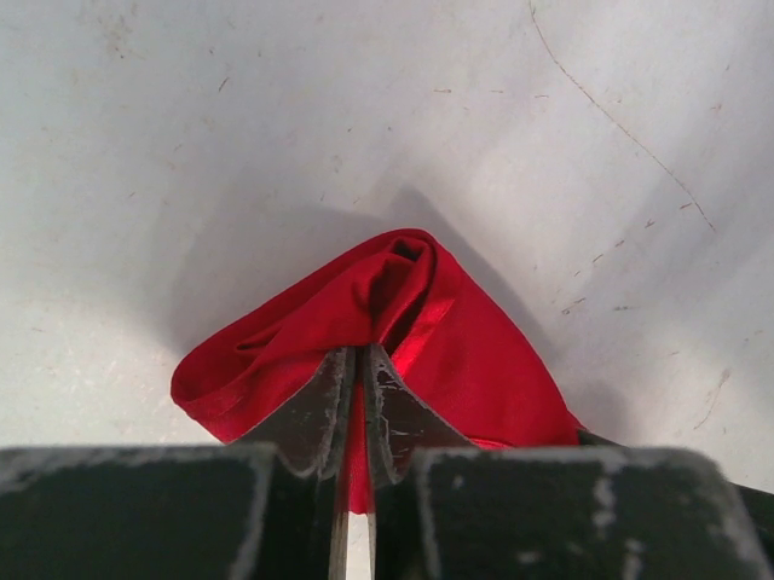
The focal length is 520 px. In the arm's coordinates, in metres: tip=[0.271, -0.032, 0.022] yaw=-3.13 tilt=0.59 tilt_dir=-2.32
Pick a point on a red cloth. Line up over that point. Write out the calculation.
Red cloth: at (393, 296)
Spot straight below the gripper: (339, 329)
Gap right in the image ≈ 0.010 m
Gap up in the image ≈ 0.017 m
Image right, in the arm's axes = (cos(yaw), sin(yaw)) = (cos(-3.13), sin(-3.13)) = (-1.000, -0.012)
Image up, in the arm's axes = (-sin(yaw), cos(yaw)) = (0.012, -1.000)
Move = gap right × image right + gap up × image up = 0.010 × (-1.000, -0.012) + 0.017 × (0.012, -1.000) = (-0.010, -0.017) m
Target = tip + move = (0.271, -0.032) + (-0.010, -0.017) = (0.261, -0.049) m
Distance to move = √((-0.010)² + (-0.017)²) = 0.01972 m
Lined up before moving (within 0.02 m)? 0.01972 < 0.02, so yes
